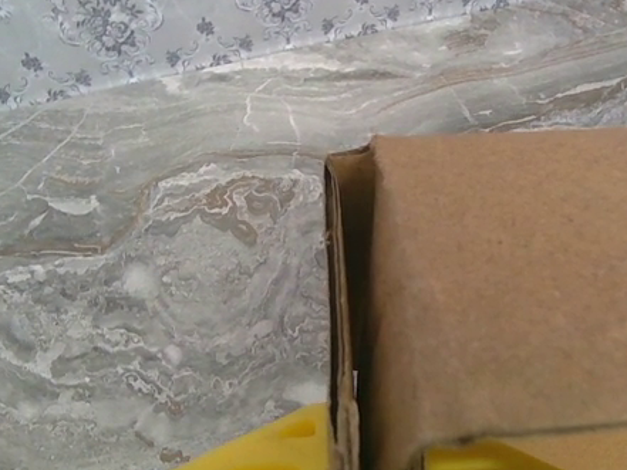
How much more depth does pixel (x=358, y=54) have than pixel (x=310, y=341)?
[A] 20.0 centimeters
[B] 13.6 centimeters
B
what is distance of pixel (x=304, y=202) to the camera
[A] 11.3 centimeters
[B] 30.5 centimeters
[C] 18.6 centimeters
B
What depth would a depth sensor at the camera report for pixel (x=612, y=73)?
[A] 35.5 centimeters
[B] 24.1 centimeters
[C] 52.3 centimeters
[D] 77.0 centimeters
A
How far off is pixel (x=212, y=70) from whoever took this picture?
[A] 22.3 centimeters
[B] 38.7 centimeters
B
